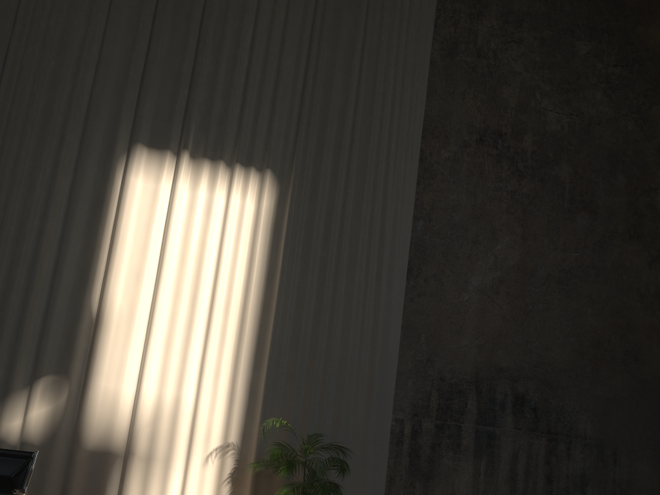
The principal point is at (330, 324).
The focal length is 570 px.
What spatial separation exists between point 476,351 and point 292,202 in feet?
10.1

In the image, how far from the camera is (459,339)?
7.41 m

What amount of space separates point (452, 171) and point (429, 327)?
2.18 meters

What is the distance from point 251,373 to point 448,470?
2.77 metres

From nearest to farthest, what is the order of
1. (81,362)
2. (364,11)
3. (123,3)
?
(81,362)
(123,3)
(364,11)

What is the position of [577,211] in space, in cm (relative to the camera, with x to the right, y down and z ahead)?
(348, -159, 797)

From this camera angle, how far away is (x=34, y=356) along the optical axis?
6392mm

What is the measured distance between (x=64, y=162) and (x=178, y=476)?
12.8 feet

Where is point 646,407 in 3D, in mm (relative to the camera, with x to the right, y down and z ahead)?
(4343, 1137, 7765)

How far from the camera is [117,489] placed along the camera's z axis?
6.33m

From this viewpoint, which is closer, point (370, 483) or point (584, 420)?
point (370, 483)

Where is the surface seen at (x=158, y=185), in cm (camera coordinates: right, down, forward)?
(-206, -166, 680)

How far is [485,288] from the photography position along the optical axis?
7570 millimetres

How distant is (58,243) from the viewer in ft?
21.6

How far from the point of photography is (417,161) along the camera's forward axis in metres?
7.48

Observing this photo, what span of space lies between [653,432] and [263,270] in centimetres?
570

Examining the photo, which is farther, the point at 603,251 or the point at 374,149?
the point at 603,251

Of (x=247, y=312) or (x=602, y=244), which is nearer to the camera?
(x=247, y=312)

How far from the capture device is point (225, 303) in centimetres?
677

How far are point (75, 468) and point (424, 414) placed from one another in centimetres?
412

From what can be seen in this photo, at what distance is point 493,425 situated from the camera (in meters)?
7.34

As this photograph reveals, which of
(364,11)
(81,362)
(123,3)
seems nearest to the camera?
(81,362)

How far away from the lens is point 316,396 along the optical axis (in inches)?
268
